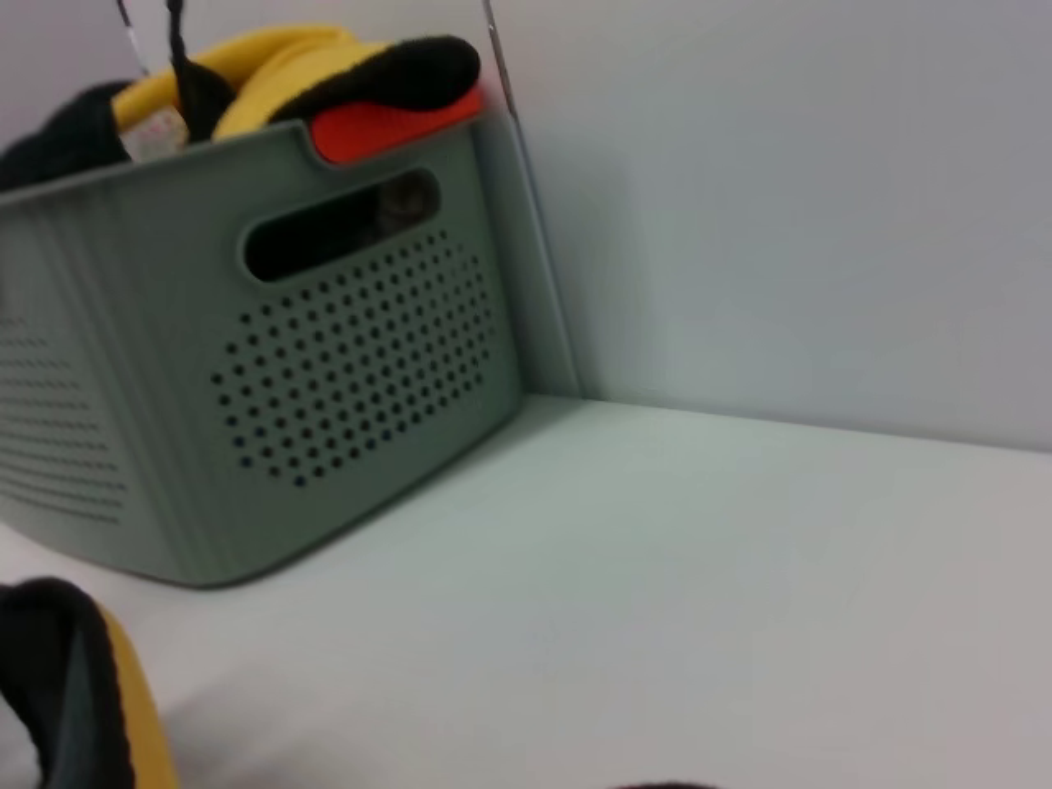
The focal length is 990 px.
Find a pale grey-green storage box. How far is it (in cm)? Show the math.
Position in the image: (206, 418)
Edge pixels: (199, 146), (282, 561)
Size in the image = √((282 - 199)² + (561 - 146)²) = 423 px
True size ≈ 19.7 cm
Distance = focal length × true size / size in the image = 990 × 19.7 / 423 = 46.1 cm
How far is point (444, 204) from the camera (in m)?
0.53
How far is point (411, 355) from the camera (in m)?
0.53
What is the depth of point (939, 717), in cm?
29.7
